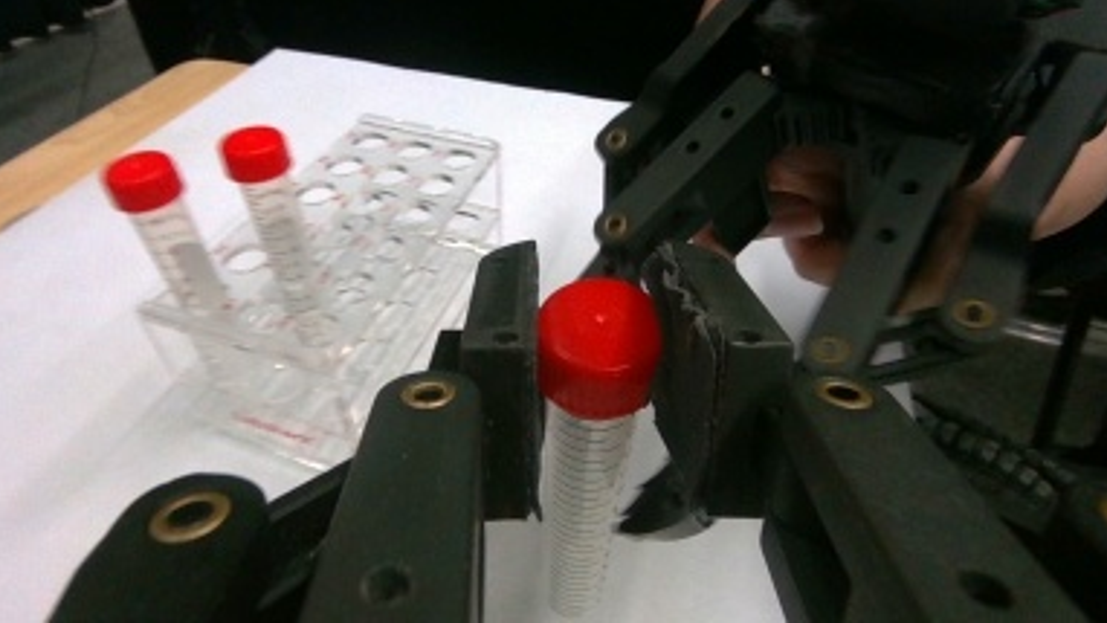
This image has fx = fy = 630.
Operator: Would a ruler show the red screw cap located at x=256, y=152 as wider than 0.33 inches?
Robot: Yes.
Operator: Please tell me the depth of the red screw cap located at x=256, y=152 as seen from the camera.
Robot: 0.200 metres.
